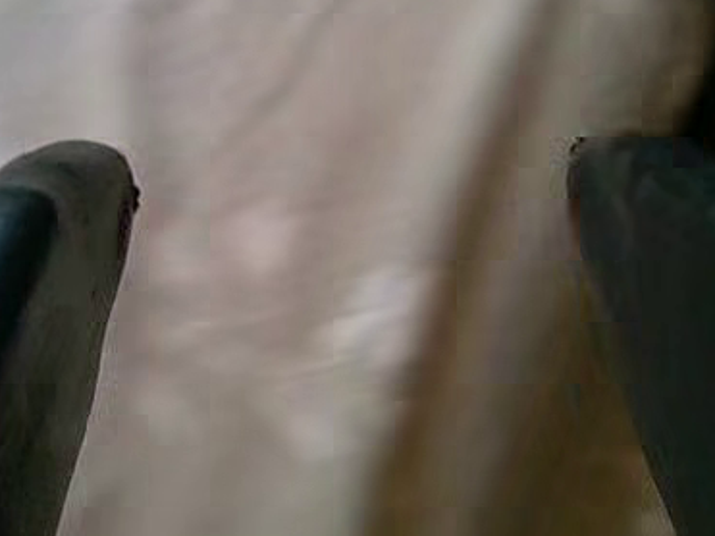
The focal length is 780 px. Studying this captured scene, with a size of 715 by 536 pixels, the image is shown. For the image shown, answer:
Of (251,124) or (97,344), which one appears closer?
(97,344)

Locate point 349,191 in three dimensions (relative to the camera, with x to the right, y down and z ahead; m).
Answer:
(-0.003, -0.023, 0.231)

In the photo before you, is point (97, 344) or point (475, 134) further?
point (475, 134)

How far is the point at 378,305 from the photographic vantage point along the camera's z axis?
216 mm

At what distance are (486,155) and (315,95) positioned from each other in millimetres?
59

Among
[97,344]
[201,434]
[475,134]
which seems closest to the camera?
[97,344]

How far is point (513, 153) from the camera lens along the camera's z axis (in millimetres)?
256

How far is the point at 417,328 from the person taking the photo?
216 millimetres

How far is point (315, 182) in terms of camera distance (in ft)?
0.75

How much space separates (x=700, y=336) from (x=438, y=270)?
0.502ft

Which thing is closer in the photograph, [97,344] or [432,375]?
[97,344]

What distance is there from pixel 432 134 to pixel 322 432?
106 mm

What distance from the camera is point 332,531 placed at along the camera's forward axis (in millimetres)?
184

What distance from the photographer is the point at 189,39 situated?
0.806 feet

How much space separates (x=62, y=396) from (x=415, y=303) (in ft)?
0.50

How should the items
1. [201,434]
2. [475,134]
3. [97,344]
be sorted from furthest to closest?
[475,134] > [201,434] > [97,344]

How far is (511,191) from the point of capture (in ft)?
0.81

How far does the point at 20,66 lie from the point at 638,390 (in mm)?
208

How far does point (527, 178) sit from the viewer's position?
9.98 inches

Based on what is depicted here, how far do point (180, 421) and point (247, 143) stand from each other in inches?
3.41

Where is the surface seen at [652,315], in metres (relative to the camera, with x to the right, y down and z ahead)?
(0.031, 0.005, 0.081)

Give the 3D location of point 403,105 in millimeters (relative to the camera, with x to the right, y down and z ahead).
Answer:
(15, -54, 252)

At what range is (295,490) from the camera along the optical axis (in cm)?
18.6
